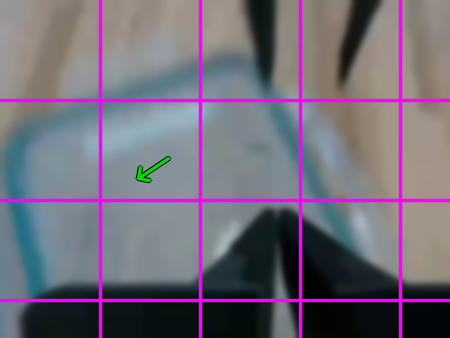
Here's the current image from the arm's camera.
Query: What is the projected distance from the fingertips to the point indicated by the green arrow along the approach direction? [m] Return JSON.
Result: {"value_m": 0.129}
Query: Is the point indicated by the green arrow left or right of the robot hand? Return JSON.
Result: {"value": "left"}
